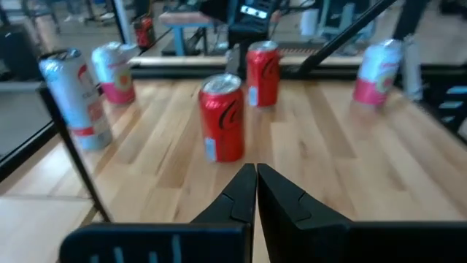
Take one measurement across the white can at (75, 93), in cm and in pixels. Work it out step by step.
Real size ≈ 16.0 cm
Endpoints: (56, 51), (100, 148)
Size in pixels = sqrt((100 - 56)^2 + (148 - 51)^2) = 107 px
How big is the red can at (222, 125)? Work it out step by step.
Real size ≈ 12.8 cm
Endpoints: (219, 75), (225, 161)
Size in pixels = sqrt((225 - 219)^2 + (161 - 75)^2) = 86 px
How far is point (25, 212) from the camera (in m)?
0.249
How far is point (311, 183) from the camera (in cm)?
33.3
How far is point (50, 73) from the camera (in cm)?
32.6
